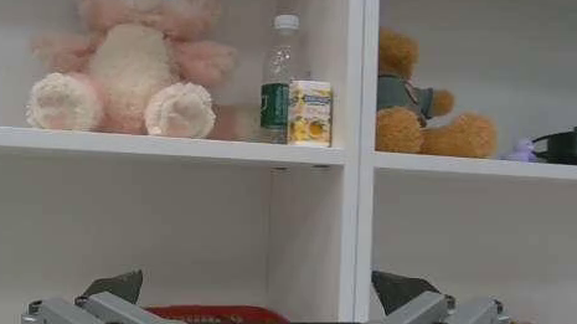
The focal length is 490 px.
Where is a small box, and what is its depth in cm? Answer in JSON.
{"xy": [310, 96], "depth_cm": 56.6}
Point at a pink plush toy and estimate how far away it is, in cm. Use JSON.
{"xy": [137, 77], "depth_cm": 57.5}
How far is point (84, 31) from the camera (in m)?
0.65
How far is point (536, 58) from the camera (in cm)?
92.0
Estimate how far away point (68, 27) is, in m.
0.69
